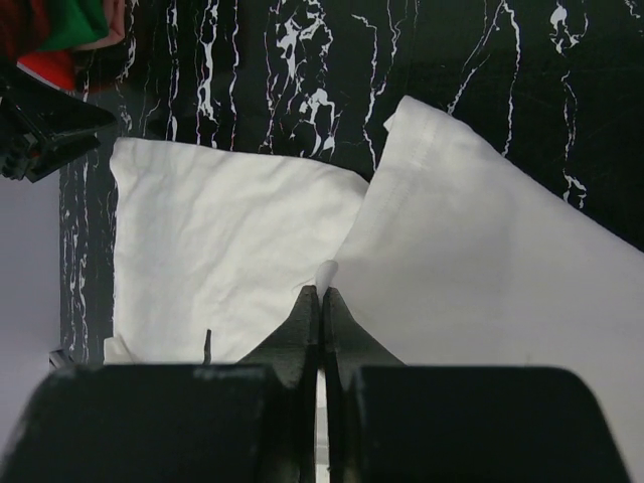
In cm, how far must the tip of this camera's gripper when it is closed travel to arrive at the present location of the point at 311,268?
11.1

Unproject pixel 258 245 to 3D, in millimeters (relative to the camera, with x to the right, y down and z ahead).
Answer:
(-50, -1, 293)

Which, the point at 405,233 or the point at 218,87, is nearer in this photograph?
the point at 405,233

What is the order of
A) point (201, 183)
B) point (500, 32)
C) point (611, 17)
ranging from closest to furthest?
point (611, 17)
point (500, 32)
point (201, 183)

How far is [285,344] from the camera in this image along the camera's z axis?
92 millimetres

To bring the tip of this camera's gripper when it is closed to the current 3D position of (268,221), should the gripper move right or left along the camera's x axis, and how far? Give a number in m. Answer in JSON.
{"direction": "left", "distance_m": 0.040}

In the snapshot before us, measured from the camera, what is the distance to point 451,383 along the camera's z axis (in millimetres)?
34

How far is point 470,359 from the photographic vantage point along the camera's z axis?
18.7 cm

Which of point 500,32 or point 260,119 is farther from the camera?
point 260,119

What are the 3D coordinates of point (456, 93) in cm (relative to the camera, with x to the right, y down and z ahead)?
(6.4, -7.5, 19.2)

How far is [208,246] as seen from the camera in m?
0.337

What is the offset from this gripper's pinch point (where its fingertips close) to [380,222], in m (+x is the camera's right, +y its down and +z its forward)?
(0.031, -0.031, 0.059)

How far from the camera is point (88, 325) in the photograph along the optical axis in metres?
0.560

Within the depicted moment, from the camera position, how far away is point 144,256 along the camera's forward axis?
421 mm

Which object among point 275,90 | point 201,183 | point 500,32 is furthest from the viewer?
point 201,183

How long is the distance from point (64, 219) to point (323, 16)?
544 mm

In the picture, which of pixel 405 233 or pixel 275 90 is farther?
pixel 275 90

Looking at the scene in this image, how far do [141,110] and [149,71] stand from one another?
4.0cm

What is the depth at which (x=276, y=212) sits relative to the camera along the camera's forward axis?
10.95 inches

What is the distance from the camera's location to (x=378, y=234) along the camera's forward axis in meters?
0.209

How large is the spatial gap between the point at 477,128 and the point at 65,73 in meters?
0.527

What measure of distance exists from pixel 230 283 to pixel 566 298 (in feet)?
0.770

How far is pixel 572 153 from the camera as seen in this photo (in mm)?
161

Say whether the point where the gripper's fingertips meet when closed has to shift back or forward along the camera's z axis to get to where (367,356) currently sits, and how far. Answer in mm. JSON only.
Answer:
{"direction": "back", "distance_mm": 65}

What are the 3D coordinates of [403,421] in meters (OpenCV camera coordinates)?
(0.006, 0.014, 0.032)

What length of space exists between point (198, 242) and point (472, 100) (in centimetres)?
25.2

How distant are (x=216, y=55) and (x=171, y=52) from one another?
0.249ft
